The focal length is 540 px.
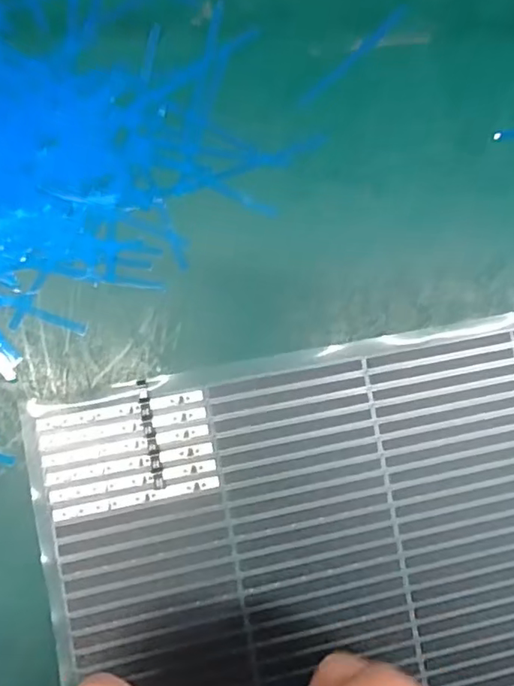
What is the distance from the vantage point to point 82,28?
0.667 feet

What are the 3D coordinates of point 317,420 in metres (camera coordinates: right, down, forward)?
(0.024, 0.030, 0.211)

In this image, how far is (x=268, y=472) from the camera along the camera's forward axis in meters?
0.207

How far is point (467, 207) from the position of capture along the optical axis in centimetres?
22.2

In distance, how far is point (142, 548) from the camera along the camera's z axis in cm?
19.9

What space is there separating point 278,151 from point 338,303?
64 mm

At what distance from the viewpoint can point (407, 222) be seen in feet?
0.717

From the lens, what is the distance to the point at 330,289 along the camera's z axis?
0.213m

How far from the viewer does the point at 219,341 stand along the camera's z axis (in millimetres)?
206

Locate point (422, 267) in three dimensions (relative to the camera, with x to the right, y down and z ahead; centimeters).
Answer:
(6.7, -3.0, 21.8)

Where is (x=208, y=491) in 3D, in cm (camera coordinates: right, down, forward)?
(-1.8, 5.5, 20.2)

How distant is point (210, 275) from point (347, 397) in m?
0.071

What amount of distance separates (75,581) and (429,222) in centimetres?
19.3

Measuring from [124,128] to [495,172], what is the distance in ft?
0.494

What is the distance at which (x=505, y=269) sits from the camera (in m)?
0.222

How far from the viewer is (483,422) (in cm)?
21.8

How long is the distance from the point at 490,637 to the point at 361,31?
246 millimetres
